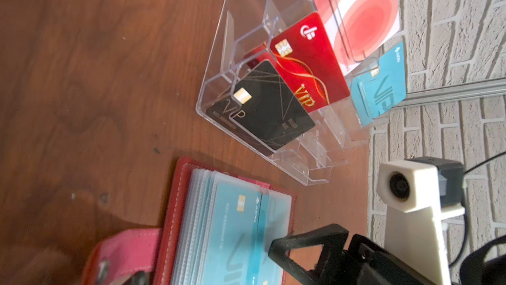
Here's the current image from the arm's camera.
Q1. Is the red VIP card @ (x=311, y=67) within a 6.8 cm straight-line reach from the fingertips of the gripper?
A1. No.

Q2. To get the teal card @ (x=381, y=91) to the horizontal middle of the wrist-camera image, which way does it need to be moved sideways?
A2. Left.

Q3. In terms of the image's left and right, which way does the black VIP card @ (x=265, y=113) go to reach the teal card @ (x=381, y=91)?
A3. Right.

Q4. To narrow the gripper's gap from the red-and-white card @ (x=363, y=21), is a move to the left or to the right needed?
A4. Right.

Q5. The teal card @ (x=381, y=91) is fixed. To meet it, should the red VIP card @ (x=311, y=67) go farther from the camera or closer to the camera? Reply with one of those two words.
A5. Farther.

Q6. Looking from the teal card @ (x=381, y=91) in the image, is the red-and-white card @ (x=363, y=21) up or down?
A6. Up.

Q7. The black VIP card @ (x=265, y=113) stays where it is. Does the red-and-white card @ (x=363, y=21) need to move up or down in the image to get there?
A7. Down.

